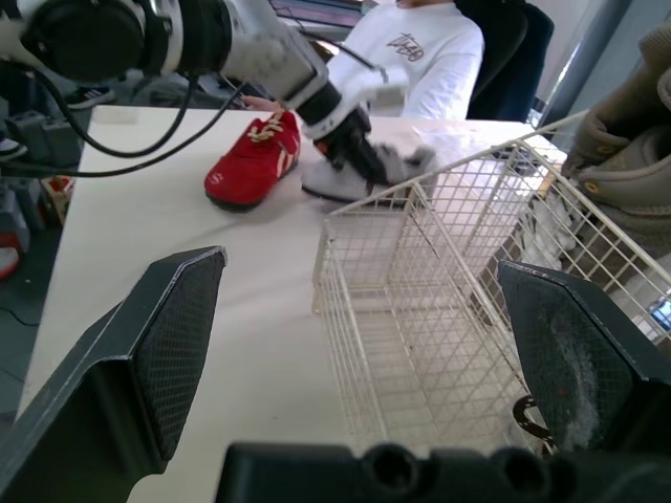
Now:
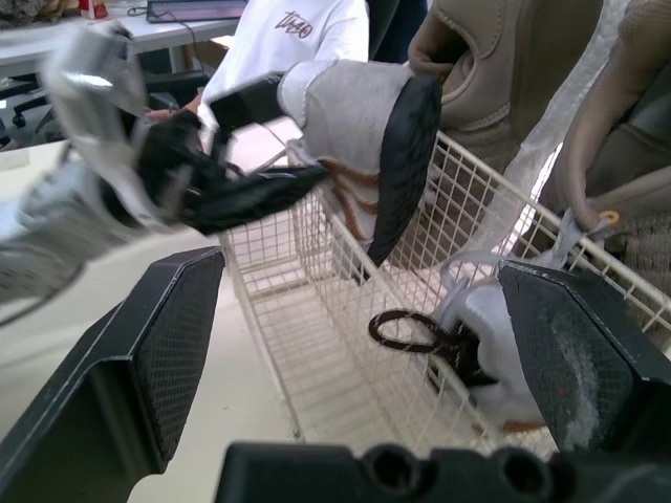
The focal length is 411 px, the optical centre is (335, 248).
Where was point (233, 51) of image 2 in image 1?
[340, 58]
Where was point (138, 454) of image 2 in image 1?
on the gripper
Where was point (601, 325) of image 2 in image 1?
on the gripper
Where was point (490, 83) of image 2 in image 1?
out of view
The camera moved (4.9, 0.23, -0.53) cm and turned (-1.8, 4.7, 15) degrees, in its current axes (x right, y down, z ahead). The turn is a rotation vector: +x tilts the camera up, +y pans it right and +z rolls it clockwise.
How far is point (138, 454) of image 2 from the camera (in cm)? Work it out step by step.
Match in image 1: it moves with the camera, so can't triangulate
Depth by eye ≈ 6.4 cm
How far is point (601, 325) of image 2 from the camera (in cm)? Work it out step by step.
Match in image 1: it moves with the camera, so can't triangulate
Depth by eye ≈ 6.6 cm
